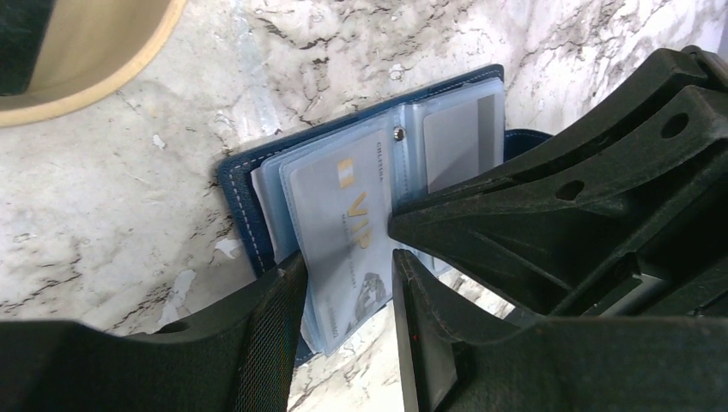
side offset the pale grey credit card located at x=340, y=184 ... 0.004 m to the left
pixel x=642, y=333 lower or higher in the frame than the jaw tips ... lower
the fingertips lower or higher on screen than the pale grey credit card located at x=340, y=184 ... lower
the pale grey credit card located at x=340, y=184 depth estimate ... 0.151 m
